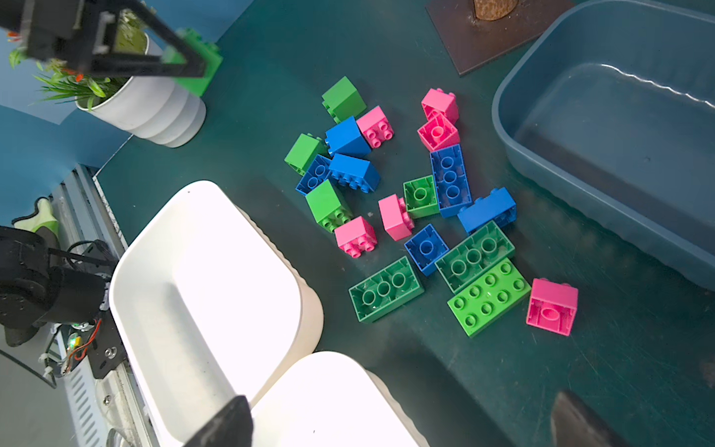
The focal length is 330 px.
closer one? the spot at (376, 436) / the spot at (27, 197)
Looking at the spot at (376, 436) and the spot at (27, 197), what sits nearer the lens is the spot at (376, 436).
Say how far the spot at (414, 269) is from the spot at (521, 170).
Measured in 3D, the distance from the spot at (414, 269) to the spot at (521, 170) is 13.1 centimetres.
Between the spot at (27, 197) and the spot at (376, 436), how far is it?
Straight-line distance, the spot at (376, 436) to the spot at (27, 197): 74.9 centimetres.
Is the gap between the camera and the spot at (414, 269) smaller than 47 centimetres? Answer yes or no.
Yes.
